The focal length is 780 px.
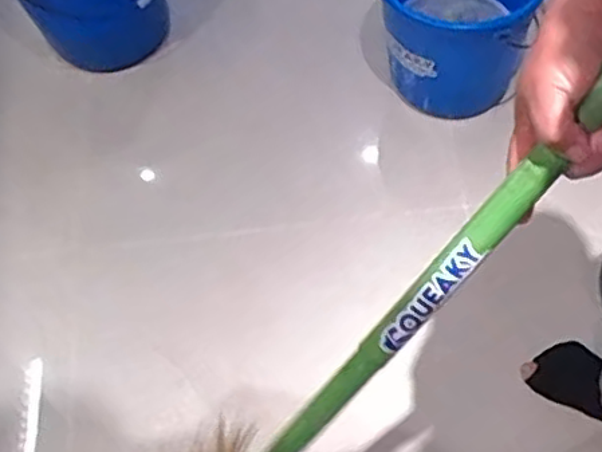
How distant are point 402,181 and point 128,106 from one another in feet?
1.839

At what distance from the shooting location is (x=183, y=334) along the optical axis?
1.178 metres

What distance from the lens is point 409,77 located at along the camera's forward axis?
51.89 inches

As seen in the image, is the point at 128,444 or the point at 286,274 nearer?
the point at 128,444

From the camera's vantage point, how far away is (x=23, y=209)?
1326mm

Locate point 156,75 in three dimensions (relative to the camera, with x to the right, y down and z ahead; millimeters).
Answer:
(-270, -286, 1536)

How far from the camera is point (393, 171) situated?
1.291 metres

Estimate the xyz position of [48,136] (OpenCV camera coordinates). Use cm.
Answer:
(-43.2, -15.6, 142.7)

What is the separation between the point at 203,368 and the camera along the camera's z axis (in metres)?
1.147

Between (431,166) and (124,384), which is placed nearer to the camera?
(124,384)

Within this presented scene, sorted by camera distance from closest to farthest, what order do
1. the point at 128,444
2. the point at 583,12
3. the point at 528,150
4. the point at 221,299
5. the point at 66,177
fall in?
the point at 583,12 → the point at 528,150 → the point at 128,444 → the point at 221,299 → the point at 66,177

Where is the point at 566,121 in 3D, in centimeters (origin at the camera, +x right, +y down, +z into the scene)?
(14.5, -5.7, 41.0)

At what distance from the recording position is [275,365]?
3.781 feet

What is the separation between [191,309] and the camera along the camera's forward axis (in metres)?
1.203

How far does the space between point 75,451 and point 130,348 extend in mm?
172

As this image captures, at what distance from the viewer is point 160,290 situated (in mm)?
1220

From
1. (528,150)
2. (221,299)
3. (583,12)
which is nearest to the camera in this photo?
(583,12)

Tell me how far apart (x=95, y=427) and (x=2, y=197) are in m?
0.456

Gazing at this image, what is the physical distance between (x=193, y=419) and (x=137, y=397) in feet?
0.282

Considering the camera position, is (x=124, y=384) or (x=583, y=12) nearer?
(x=583, y=12)

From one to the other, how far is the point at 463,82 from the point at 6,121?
31.05 inches

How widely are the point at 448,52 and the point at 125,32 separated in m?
0.554

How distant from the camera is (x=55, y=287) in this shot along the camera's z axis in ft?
3.984
